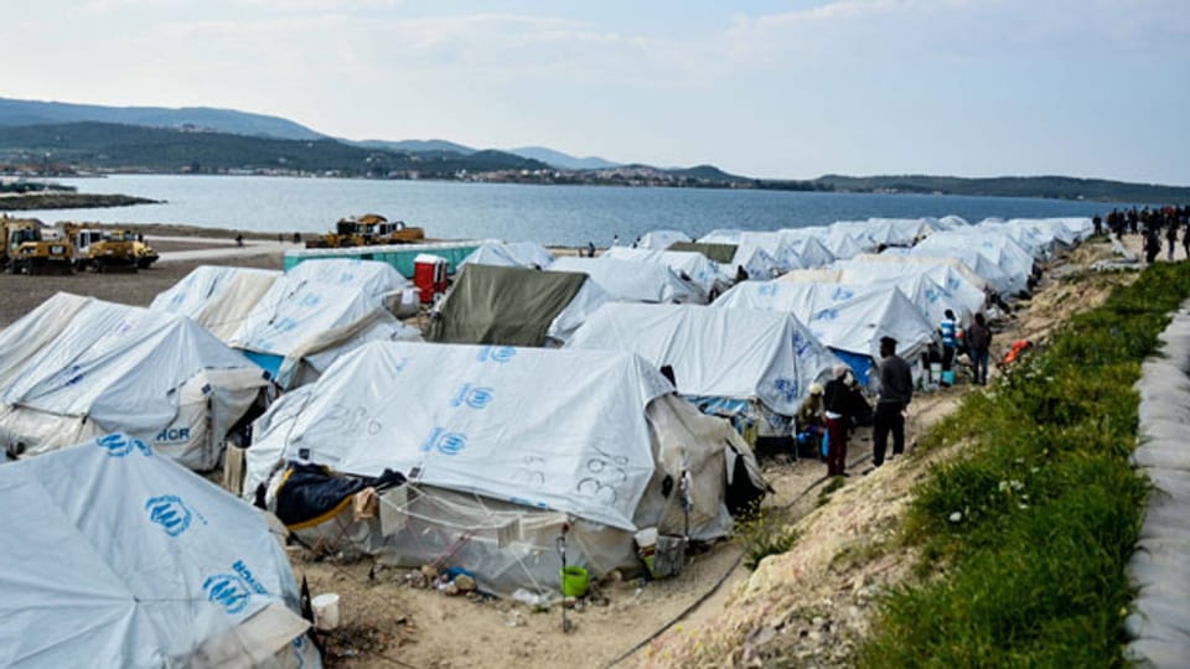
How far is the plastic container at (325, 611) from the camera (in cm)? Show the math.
Endpoints: (326, 592), (326, 631)
Real size ~ 35.8 cm
Size in the image = 631 - 592 = 39 px
Focal length ~ 940 px
Distance = focal length * real size / size in the image = 940 * 35.8 / 39 = 862.9 cm
